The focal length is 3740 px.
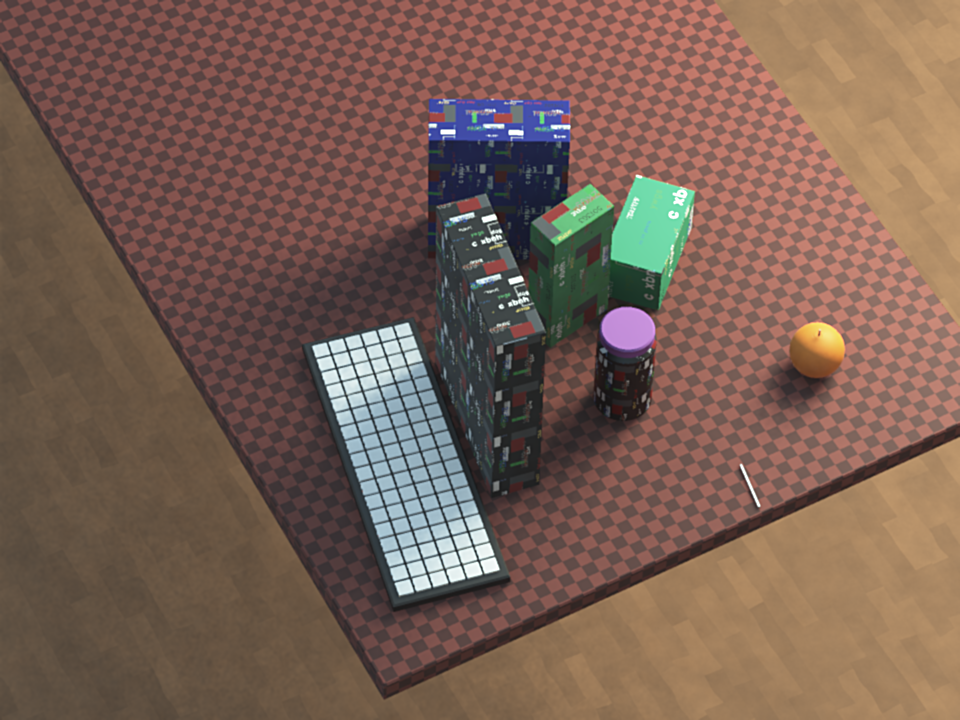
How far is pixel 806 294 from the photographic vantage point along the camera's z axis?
4218mm

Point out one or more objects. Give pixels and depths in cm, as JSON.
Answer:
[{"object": "keyboard", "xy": [405, 464], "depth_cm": 405.8}, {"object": "box", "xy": [499, 161], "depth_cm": 409.6}]

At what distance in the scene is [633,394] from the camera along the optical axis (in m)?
4.069

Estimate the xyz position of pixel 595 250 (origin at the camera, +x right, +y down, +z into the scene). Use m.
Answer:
(0.126, -0.120, 4.088)

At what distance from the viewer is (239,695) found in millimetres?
4796

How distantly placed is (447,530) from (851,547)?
3.506 feet

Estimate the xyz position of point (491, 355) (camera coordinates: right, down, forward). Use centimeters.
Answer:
(1.2, -0.5, 385.5)

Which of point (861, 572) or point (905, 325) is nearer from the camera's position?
point (905, 325)

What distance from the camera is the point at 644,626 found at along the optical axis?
15.954ft

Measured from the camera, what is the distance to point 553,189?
4136 mm

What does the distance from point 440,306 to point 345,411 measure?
0.163m

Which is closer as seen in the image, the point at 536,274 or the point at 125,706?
the point at 536,274

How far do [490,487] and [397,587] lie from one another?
16.2 cm

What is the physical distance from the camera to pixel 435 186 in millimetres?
4133

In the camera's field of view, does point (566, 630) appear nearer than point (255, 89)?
No

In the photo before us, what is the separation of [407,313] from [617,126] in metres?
0.364

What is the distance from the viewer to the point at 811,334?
4117mm

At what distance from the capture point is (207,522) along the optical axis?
4948 mm
